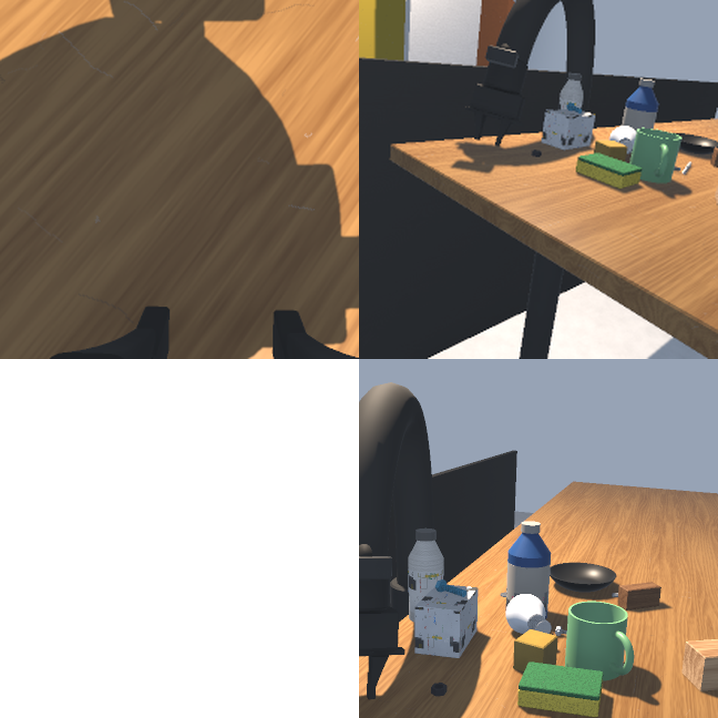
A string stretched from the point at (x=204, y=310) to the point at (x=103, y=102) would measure 0.08 m.
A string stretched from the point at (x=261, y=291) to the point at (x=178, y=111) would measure 0.07 m.
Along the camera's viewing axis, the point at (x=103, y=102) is 0.16 m out.
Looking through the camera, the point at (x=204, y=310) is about 0.15 m away.
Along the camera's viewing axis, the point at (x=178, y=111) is 0.16 m out.
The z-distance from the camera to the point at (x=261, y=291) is 0.15 m.
